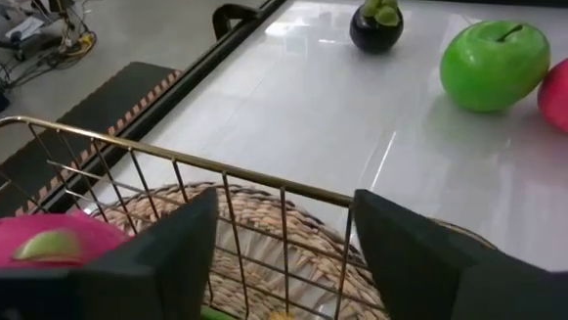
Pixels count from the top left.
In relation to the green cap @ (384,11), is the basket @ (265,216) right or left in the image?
left
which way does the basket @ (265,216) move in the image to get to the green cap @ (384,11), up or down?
up
